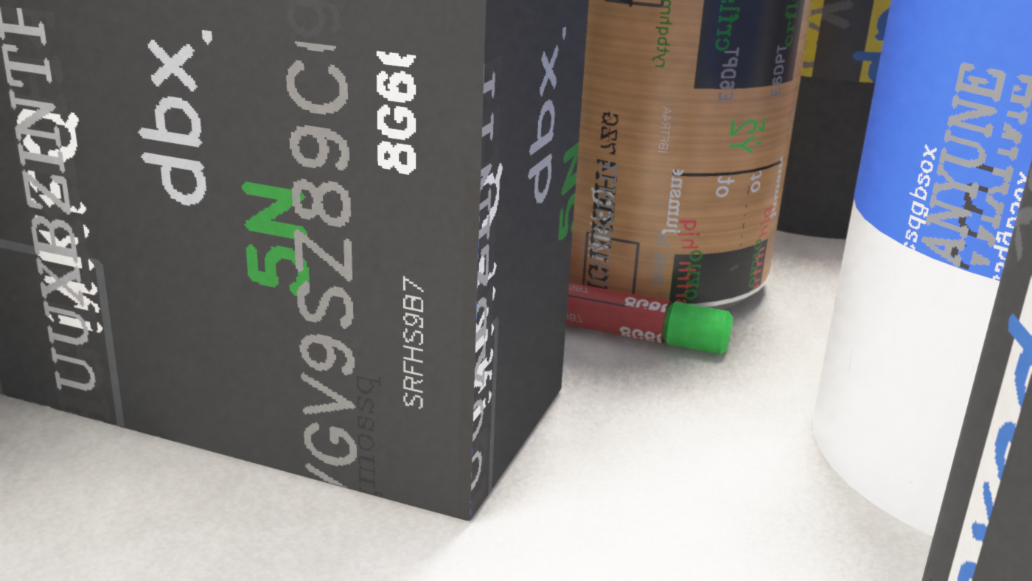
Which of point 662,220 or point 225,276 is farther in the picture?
point 662,220

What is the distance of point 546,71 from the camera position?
13.7 centimetres

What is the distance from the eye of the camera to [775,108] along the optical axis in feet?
0.632

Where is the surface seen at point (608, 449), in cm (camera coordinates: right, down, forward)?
(1.5, 2.6, 16.1)

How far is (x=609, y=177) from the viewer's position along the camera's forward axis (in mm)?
194

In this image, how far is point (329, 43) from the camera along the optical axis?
0.121 metres

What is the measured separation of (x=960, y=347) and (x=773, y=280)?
0.313 feet

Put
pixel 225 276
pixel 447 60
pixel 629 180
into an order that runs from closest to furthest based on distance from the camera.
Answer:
pixel 447 60, pixel 225 276, pixel 629 180

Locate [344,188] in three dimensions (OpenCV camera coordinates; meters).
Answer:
(-0.022, -0.013, 0.128)

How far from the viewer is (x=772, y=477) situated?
0.156 m

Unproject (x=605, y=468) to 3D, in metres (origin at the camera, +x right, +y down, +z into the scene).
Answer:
(0.014, 0.028, 0.156)

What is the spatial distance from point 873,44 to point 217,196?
0.542 ft

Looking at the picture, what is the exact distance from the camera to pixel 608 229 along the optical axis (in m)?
0.198

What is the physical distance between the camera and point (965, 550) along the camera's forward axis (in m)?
0.081

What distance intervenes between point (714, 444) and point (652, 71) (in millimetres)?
69

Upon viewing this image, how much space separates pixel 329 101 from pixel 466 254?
2.5cm

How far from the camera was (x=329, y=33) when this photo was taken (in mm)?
121

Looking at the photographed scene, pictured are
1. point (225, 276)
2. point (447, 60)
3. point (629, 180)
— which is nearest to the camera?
point (447, 60)

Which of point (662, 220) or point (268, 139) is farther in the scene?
point (662, 220)

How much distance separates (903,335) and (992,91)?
0.117 ft

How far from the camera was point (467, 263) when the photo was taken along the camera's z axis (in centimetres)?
12.6

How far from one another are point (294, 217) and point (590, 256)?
83 mm

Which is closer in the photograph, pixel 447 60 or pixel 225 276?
pixel 447 60
